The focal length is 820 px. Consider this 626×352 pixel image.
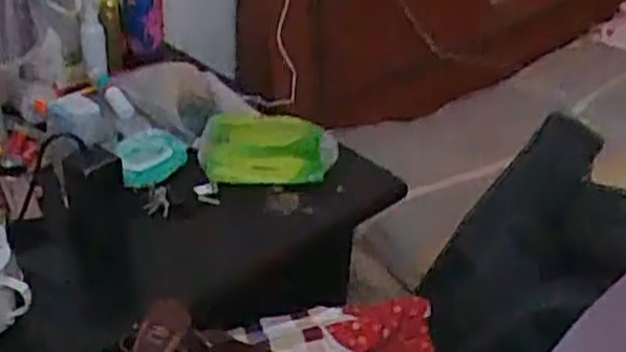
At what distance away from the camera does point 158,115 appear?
4.833 ft

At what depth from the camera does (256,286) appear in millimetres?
1415

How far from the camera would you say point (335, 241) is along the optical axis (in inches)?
54.11

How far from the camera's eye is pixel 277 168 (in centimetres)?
135.3

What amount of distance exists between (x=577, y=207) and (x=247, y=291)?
22.24 inches

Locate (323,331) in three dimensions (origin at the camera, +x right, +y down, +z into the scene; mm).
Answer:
(13, 204, 1059)

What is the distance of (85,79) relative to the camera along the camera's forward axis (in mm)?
1635

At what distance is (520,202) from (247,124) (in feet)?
1.59

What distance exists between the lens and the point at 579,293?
125.2cm

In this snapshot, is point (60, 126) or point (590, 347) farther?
point (60, 126)

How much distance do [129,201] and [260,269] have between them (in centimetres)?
28.2

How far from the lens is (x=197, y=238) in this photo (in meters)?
1.31

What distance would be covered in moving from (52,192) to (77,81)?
1.706 ft

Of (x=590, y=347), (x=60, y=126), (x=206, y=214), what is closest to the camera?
(x=590, y=347)

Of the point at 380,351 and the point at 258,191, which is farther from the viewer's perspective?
the point at 258,191

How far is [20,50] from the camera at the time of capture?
1.84 metres

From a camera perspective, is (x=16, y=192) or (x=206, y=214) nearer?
(x=16, y=192)

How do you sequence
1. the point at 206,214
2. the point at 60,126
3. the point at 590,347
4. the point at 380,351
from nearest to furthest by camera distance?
the point at 590,347 → the point at 380,351 → the point at 206,214 → the point at 60,126

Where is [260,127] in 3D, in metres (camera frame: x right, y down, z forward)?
(-0.091, -0.083, 1.420)

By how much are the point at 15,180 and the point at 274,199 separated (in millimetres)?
393

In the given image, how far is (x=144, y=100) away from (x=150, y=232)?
322 mm

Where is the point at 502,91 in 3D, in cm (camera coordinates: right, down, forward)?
(65.2, -28.7, 287.2)

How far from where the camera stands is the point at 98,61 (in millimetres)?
1552
